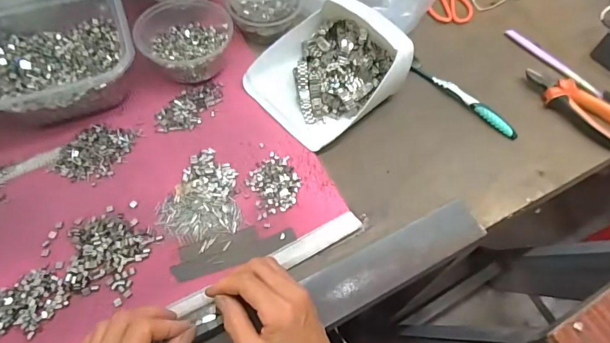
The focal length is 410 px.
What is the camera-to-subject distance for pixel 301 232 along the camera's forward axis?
17.01 inches

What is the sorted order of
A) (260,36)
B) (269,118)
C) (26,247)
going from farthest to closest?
(260,36)
(269,118)
(26,247)

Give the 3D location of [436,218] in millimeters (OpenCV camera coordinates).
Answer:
(147, 51, 448)

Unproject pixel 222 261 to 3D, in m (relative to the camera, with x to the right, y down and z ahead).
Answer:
(-0.082, 0.089, 0.417)

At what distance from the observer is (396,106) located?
52.0 centimetres

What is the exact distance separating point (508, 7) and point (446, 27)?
12.1cm

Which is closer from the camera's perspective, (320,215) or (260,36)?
(320,215)

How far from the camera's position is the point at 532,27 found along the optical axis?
0.605 metres

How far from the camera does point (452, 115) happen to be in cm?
51.8

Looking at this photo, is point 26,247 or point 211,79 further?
point 211,79

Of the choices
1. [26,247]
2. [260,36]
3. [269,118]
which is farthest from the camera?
[260,36]

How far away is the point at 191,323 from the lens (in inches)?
14.32

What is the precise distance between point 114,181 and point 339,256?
0.839 ft

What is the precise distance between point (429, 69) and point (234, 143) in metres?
0.296

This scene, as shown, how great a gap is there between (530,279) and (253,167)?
28.57 inches

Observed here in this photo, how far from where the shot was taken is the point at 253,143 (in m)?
0.482

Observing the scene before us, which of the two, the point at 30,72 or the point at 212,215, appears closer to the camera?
the point at 212,215

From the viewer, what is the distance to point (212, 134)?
48.6 centimetres

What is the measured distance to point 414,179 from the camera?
1.573 ft

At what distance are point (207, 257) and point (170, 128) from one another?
0.536 ft

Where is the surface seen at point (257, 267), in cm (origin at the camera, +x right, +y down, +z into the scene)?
(-4.1, 8.4, 36.8)

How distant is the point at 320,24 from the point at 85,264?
1.278ft

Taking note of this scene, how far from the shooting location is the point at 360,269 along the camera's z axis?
1.380 feet
